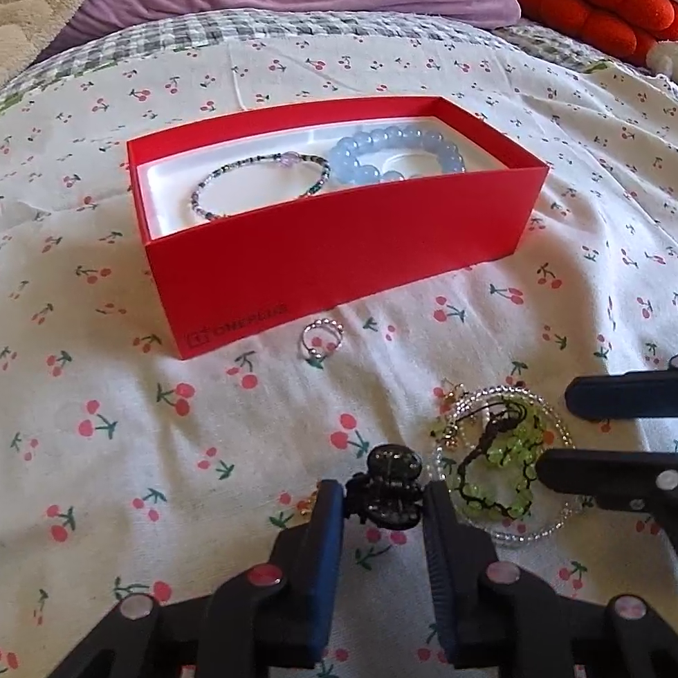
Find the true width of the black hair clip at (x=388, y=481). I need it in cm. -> 2cm
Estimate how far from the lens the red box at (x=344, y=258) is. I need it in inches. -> 6in
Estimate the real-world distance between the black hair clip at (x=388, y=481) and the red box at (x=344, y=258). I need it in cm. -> 9cm
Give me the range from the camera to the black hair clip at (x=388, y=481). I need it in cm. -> 12cm
